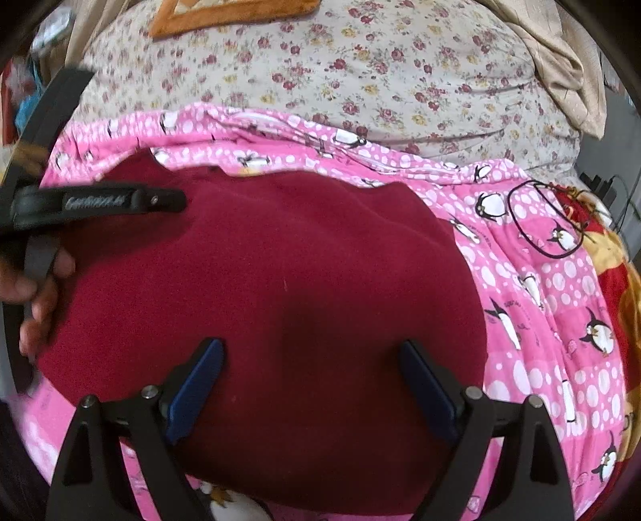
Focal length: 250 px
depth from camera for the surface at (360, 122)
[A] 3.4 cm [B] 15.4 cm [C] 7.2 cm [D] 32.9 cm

[D]

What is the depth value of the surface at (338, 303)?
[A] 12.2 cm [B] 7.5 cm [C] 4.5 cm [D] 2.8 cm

[A]

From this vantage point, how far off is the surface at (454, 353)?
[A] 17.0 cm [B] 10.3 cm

[B]

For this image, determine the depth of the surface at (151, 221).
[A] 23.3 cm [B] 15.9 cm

[B]

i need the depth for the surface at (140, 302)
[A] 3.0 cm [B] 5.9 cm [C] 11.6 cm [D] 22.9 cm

[C]

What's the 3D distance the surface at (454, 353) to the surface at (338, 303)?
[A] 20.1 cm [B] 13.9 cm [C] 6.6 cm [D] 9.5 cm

[C]

